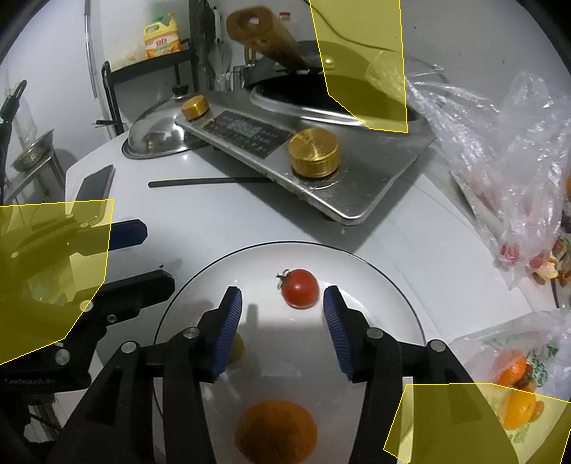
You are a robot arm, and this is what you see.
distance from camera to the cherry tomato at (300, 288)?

14.7 cm

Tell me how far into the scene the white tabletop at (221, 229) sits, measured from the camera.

22.1 cm

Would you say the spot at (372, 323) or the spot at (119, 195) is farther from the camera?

The spot at (119, 195)

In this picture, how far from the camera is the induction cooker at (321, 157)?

14.5 cm

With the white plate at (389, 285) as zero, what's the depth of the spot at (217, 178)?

13.4 cm

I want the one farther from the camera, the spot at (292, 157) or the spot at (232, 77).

The spot at (232, 77)

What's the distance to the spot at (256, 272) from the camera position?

16.5 cm

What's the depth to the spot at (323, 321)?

15.1 cm

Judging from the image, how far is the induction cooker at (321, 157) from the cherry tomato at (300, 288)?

9.2 cm

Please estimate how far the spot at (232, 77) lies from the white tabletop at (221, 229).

46.6 cm

